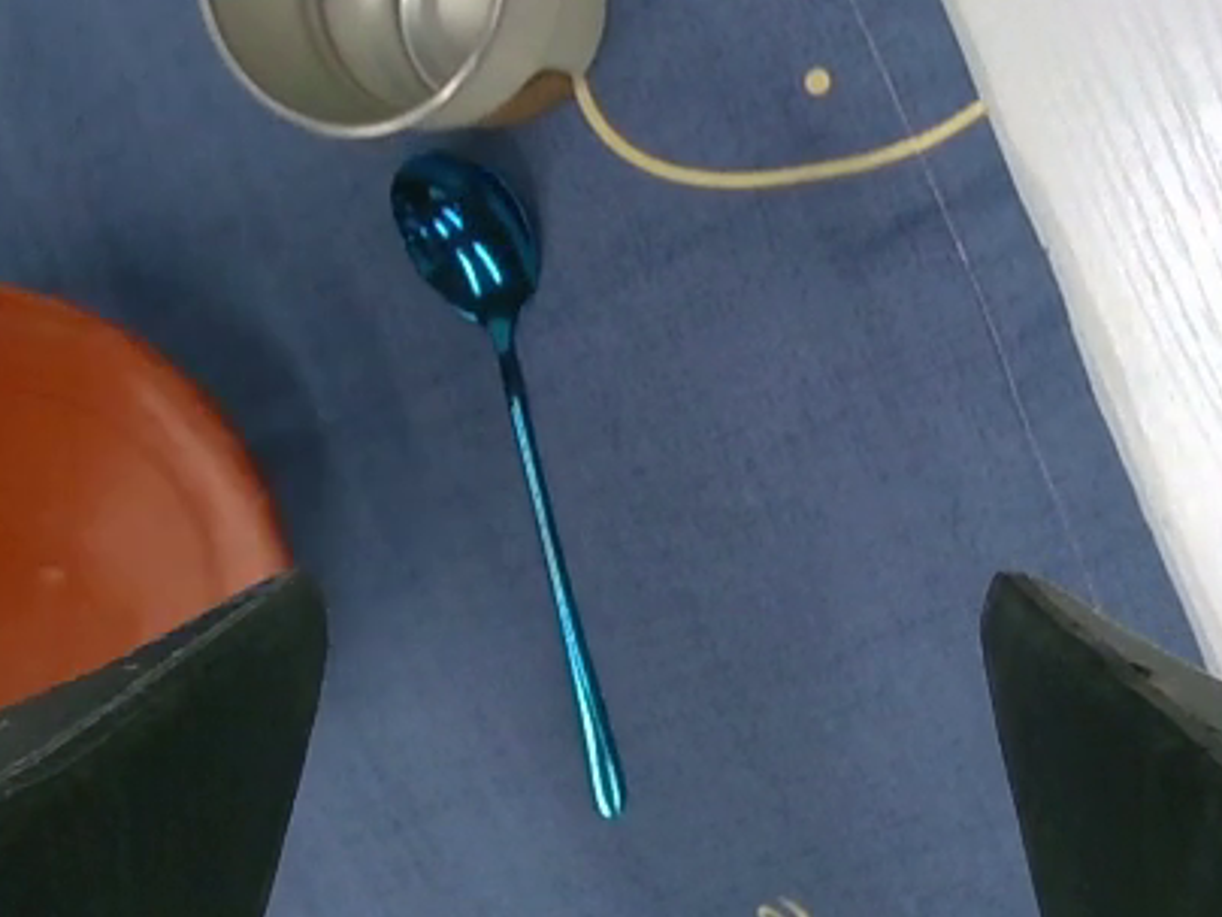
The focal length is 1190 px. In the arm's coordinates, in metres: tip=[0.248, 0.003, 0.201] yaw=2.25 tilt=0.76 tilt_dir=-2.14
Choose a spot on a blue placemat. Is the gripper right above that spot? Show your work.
Blue placemat: pixel (818, 413)
Where the gripper would land: (853, 396)
Error right in the picture ≈ -0.009 m
Error up in the picture ≈ -0.005 m
Picture right, in the arm's axes = (cos(yaw), sin(yaw)) = (cos(2.25), sin(2.25)) = (-0.628, 0.778)
Picture up, in the arm's axes = (-sin(yaw), cos(yaw)) = (-0.778, -0.628)
Move = error right × picture right + error up × picture up = -0.009 × (-0.628, 0.778) + (-0.005) × (-0.778, -0.628) = (0.010, -0.004) m
Target = tip + move = (0.248, 0.003) + (0.010, -0.004) = (0.258, -0.001) m
Distance to move = √(0.010² + (-0.004)²) = 0.011 m
Lined up (within 0.02 m)? 0.011 < 0.02, so yes
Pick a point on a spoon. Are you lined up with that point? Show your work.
Spoon: pixel (461, 219)
Where the gripper would land: (853, 396)
Error right in the picture ≈ -0.104 m
Error up in the picture ≈ 0.047 m
Picture right, in the arm's axes = (cos(yaw), sin(yaw)) = (cos(2.25), sin(2.25)) = (-0.628, 0.778)
Picture up, in the arm's axes = (-sin(yaw), cos(yaw)) = (-0.778, -0.628)
Move = error right × picture right + error up × picture up = -0.104 × (-0.628, 0.778) + 0.047 × (-0.778, -0.628) = (0.029, -0.110) m
Target = tip + move = (0.248, 0.003) + (0.029, -0.110) = (0.277, -0.107) m
Distance to move = √(0.029² + (-0.110)²) = 0.114 m
Lined up (within 0.02 m)? 0.114 ≥ 0.02, so no
